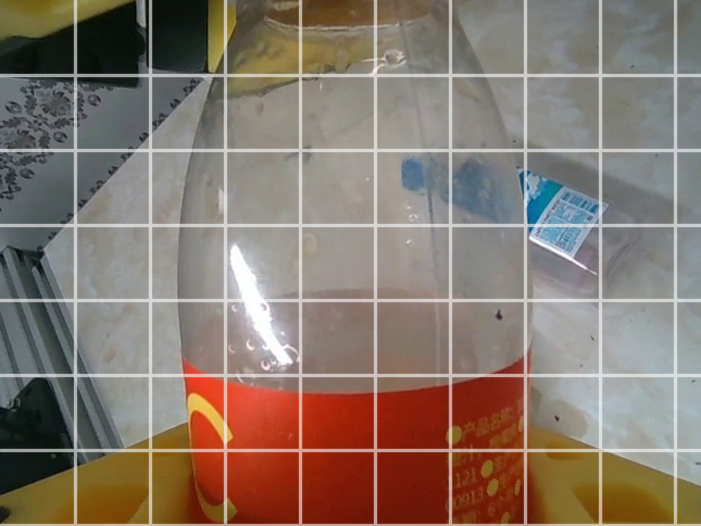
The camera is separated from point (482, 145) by 7.0 cm.
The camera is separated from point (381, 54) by 6.6 cm.
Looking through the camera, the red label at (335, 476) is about 5.8 cm away.
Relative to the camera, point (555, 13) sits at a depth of 40.5 cm.
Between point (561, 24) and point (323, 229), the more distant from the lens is point (561, 24).
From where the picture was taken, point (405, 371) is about 5.9 cm away.
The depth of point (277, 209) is 6.3 cm.
